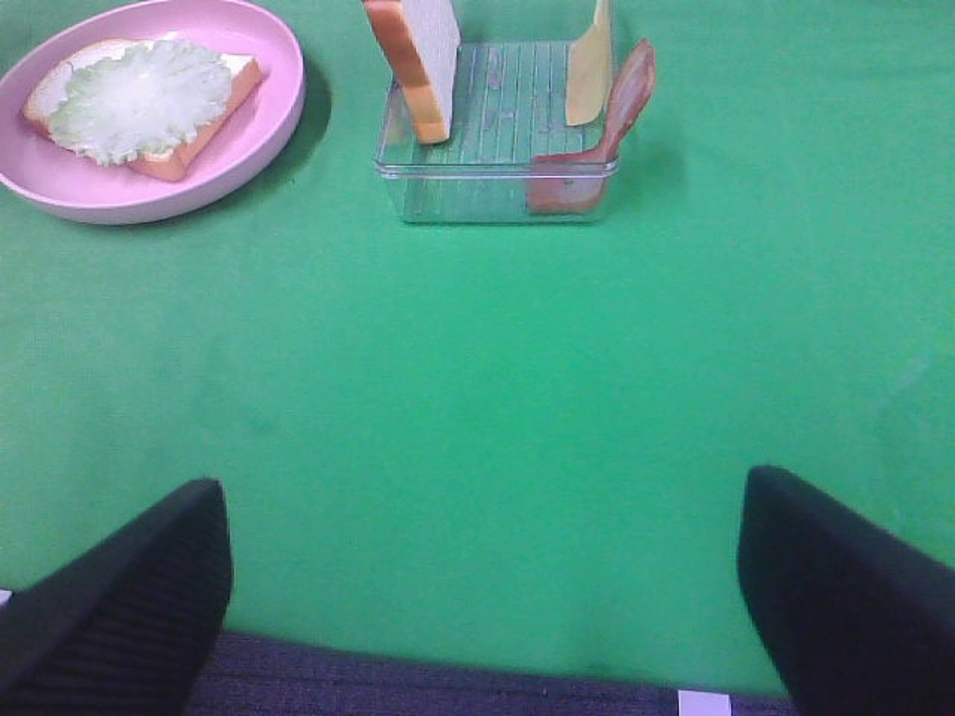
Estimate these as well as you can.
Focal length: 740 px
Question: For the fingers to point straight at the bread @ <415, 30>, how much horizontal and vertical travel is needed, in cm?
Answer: 2.7 left, 8.0 up

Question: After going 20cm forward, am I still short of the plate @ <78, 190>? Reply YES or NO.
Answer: YES

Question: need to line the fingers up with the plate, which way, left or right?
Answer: left

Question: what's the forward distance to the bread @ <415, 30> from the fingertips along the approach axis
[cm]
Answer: 35.0

